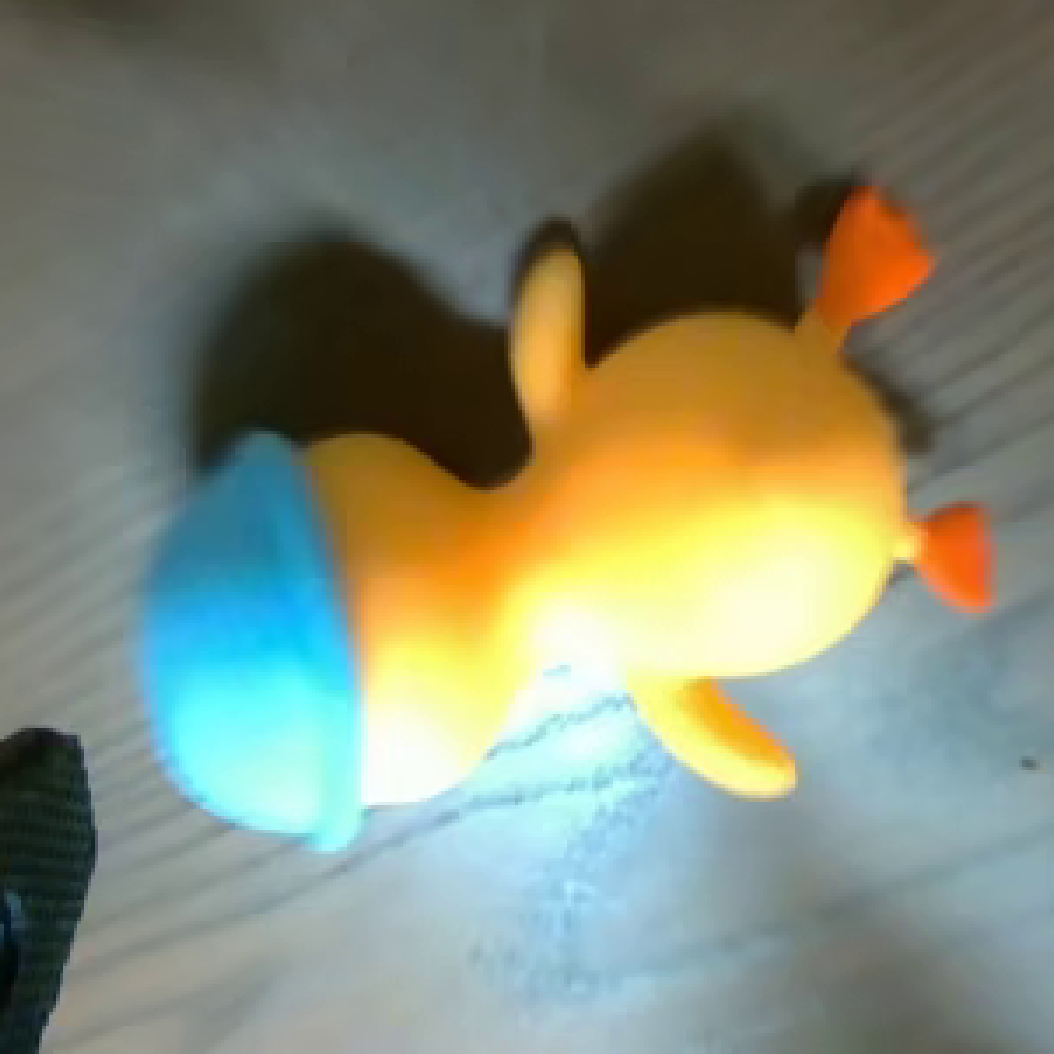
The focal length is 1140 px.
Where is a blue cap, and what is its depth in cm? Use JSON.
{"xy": [239, 621], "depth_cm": 13.5}
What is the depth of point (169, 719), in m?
0.142
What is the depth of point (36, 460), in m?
0.171
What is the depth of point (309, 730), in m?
0.135
